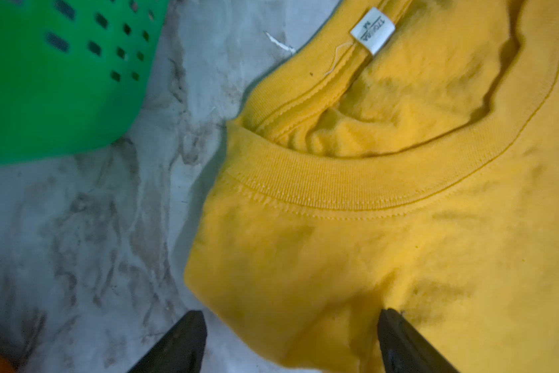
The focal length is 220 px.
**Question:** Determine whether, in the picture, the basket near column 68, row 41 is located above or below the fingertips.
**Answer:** The basket near column 68, row 41 appears above the fingertips in the picture.

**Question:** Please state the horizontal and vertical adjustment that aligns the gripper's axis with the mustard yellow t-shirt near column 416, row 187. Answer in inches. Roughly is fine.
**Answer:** It's 2 in to the right and 2 in up in the gripper's frame.

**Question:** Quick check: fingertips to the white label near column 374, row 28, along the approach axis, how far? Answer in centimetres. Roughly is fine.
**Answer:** Roughly 6 cm.

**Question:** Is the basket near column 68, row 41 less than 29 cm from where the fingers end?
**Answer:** yes

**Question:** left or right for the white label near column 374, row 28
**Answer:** Easy: right.

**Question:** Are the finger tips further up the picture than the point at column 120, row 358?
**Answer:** Yes.

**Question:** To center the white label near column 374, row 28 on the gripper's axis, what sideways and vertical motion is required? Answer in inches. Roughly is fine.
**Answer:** The sideways and vertical offset from the gripper's axis to the white label near column 374, row 28 is 1 in to the right and 4 in up.

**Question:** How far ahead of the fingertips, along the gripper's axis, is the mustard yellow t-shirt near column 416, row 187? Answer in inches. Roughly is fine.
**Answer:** About 1 in.

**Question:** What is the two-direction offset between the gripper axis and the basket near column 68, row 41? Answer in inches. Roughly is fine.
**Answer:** To line the gripper up with the basket near column 68, row 41 in its own frame, it should move 3 in to the left and 4 in up.

